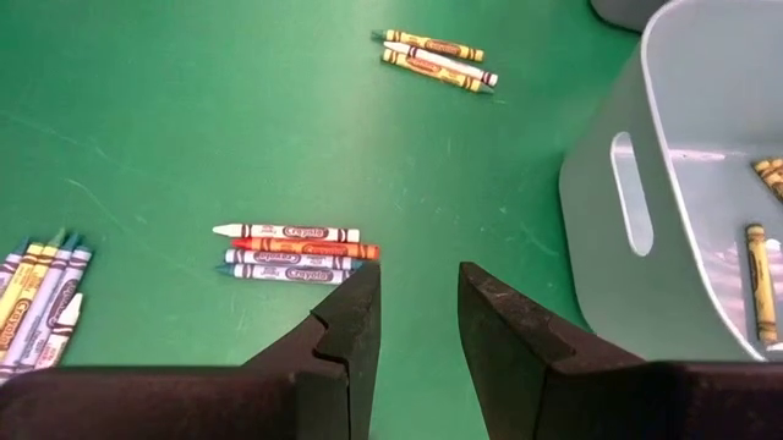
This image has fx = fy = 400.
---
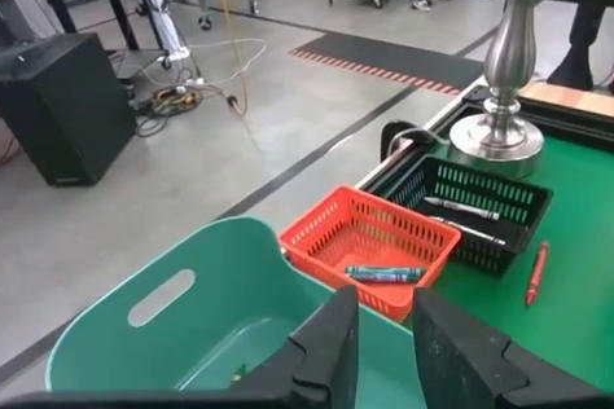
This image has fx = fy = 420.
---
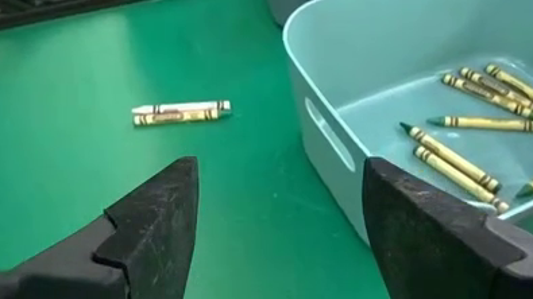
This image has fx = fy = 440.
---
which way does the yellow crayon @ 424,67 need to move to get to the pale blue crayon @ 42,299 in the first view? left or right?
left
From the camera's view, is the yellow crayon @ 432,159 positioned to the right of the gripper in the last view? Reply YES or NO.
YES
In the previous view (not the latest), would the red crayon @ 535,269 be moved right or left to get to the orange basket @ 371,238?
left
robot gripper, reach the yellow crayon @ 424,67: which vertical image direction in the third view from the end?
up
